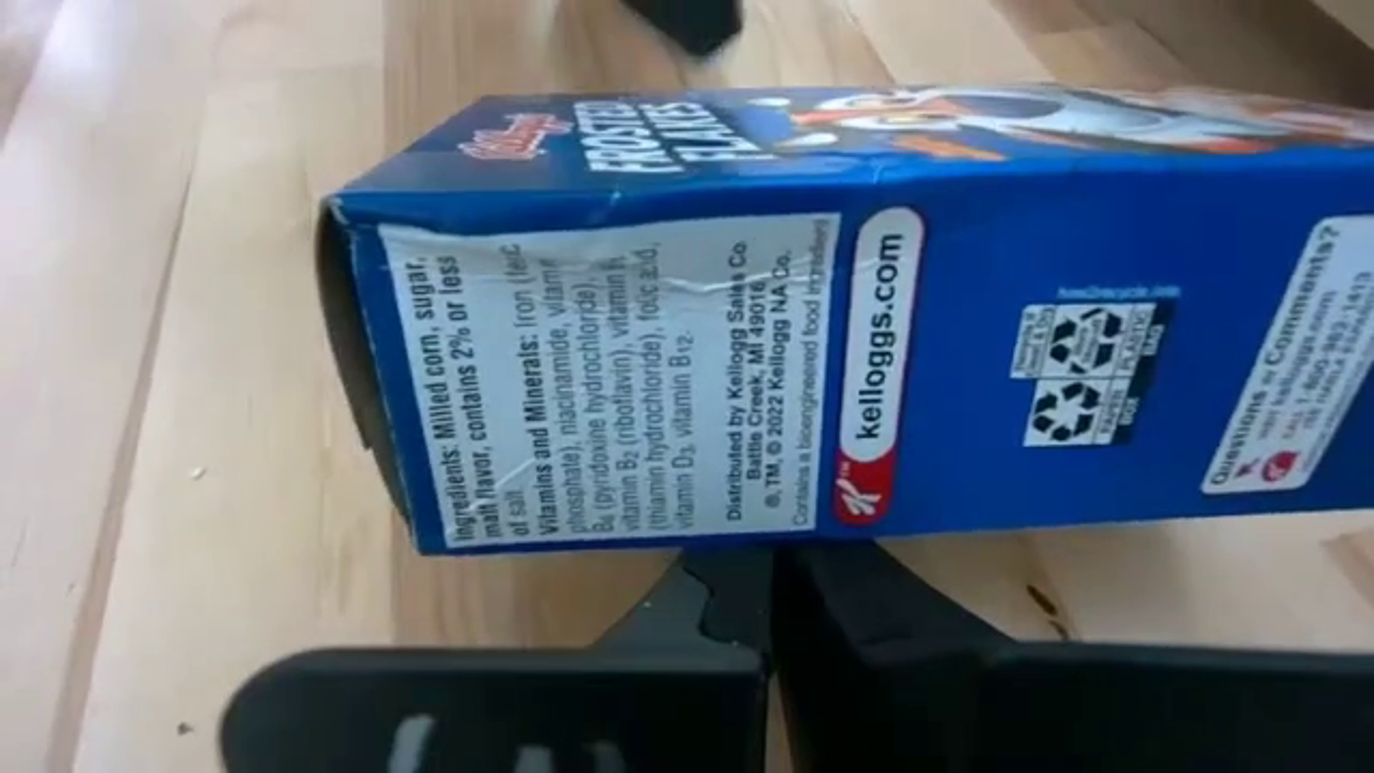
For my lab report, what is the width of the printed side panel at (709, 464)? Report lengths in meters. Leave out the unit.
0.039
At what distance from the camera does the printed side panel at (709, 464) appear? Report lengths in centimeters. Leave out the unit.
7.2
